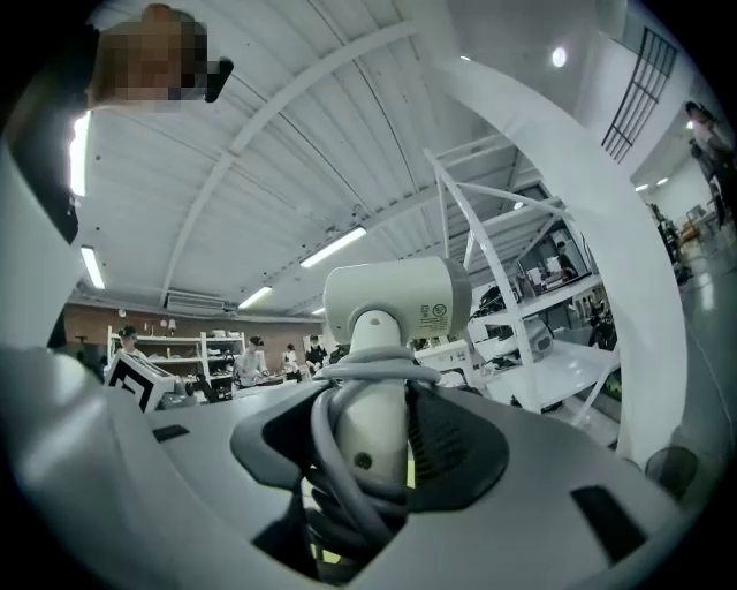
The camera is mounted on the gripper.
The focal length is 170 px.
Prompt: please estimate depth for the surface at 472,233
Use metres.
Response: The surface at 472,233 sits 0.73m from the camera.

Prompt: Let me know whether the surface at 422,180 is farther from the camera than 1m. (Y/N)
Response: Y.

Prompt: Tell me: the surface at 323,163 or the surface at 296,144, which is nearer the camera?
Response: The nearer to the camera, of the surface at 323,163 and the surface at 296,144, is the surface at 296,144.

Prompt: What's the depth to the surface at 370,141 in metres?
Response: The range from the camera to the surface at 370,141 is 1.45m.

Prompt: Less than 7m between the lens and the surface at 285,265? (Y/N)
Response: Y.

Prompt: Along the viewing direction, how far away is the surface at 494,205 in metres?
Response: The estimated depth of the surface at 494,205 from the camera is 1.22m.

